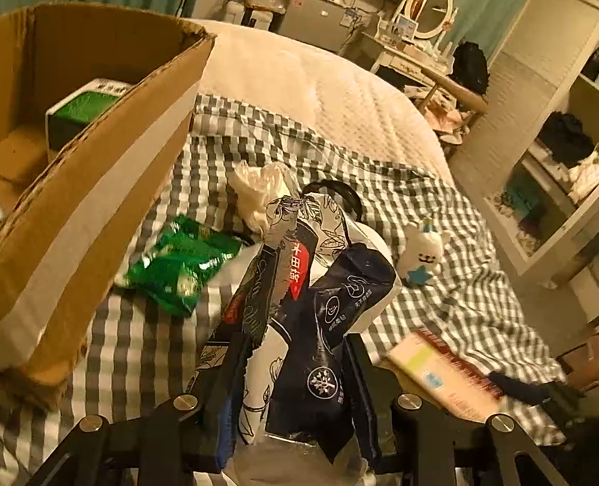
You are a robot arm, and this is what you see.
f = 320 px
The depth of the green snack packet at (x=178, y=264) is 220 mm.
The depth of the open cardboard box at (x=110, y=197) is 135 mm.
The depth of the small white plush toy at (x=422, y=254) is 321 mm.
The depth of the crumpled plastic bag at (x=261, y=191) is 277 mm.
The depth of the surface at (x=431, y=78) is 1416 mm.
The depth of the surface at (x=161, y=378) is 181 mm.
